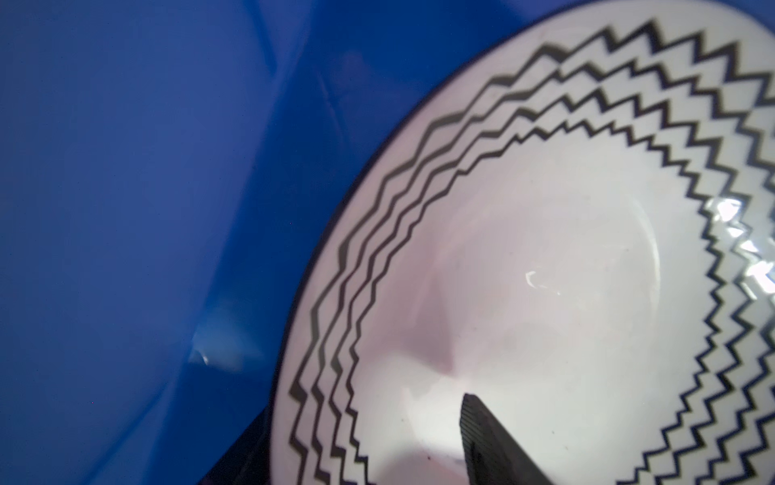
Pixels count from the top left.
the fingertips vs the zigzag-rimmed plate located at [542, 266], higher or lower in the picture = lower
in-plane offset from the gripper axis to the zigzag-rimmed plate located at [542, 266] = 6.5 cm right / 3.7 cm up
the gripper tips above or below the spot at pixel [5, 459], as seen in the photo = above
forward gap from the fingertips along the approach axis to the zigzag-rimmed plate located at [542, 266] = 2.9 cm
